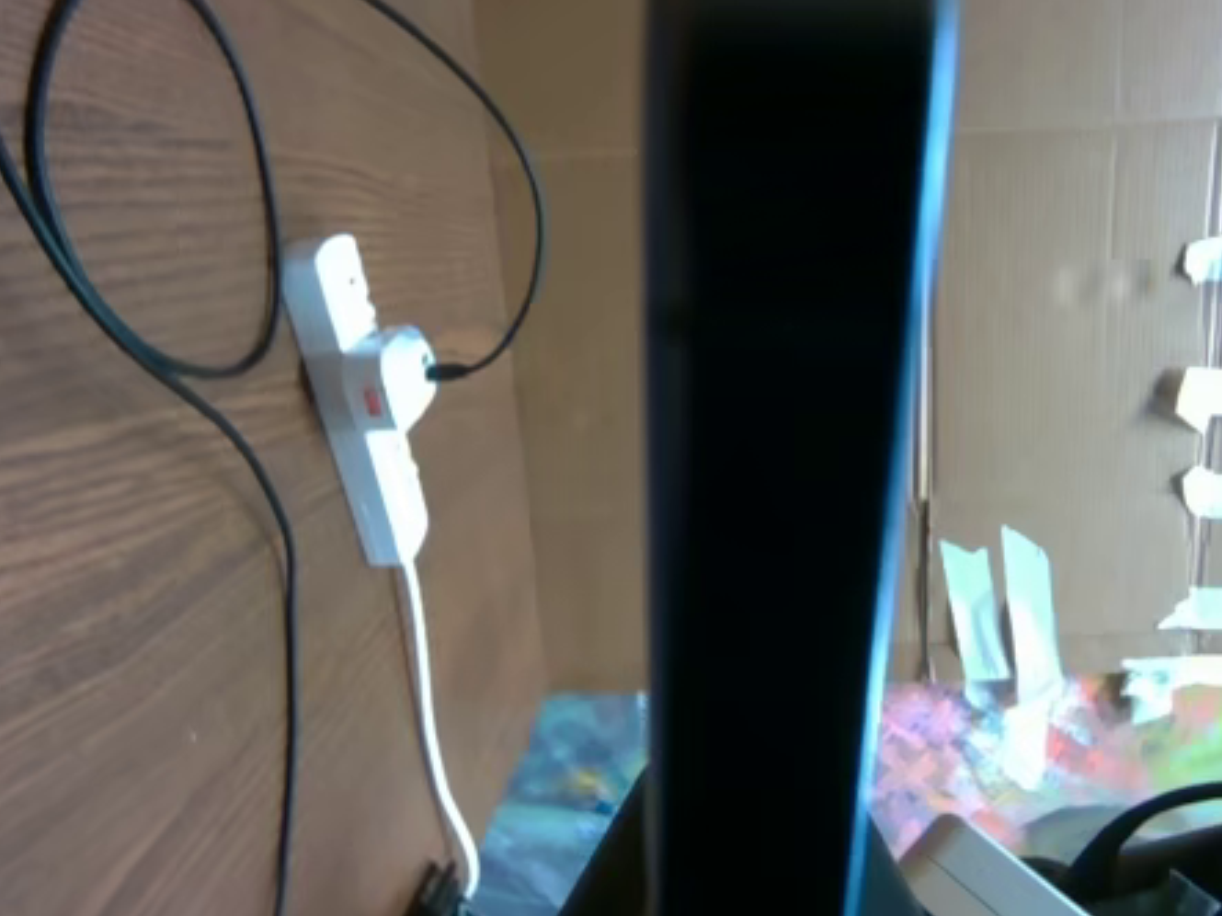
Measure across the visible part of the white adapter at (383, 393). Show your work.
Real size ~ 6.4 cm
Edge pixels: (320, 414), (428, 380)
Apparent size = sqrt((428 - 320)**2 + (414 - 380)**2) = 113 px
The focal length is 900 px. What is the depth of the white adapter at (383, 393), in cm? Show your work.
Depth = focal length * real size / apparent size = 900 * 6.4 / 113 = 51.0 cm
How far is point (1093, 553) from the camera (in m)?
1.018
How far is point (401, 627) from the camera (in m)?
0.622
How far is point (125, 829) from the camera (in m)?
0.344
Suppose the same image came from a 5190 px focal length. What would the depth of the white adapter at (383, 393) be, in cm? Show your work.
Depth = focal length * real size / apparent size = 5190 * 6.4 / 113 = 293.9 cm
